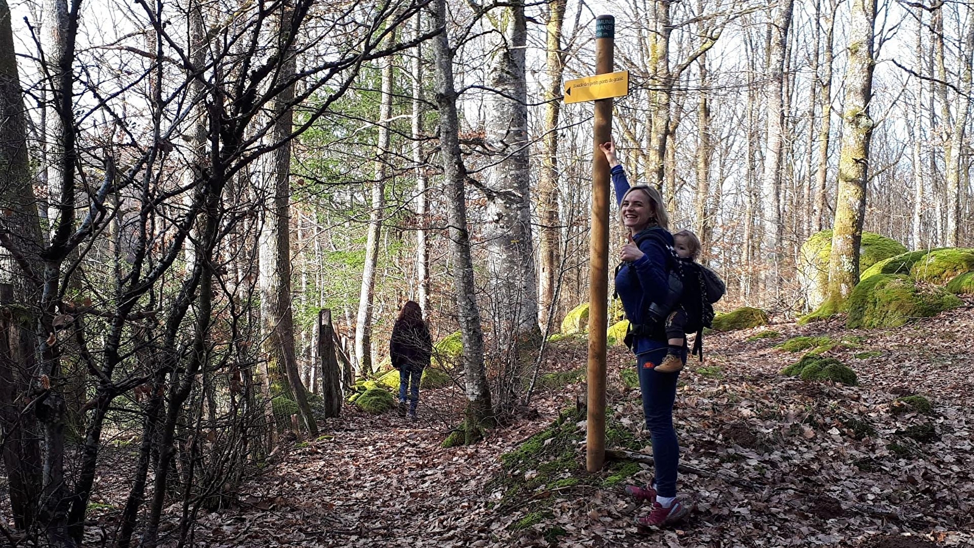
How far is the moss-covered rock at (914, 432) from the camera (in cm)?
560.2
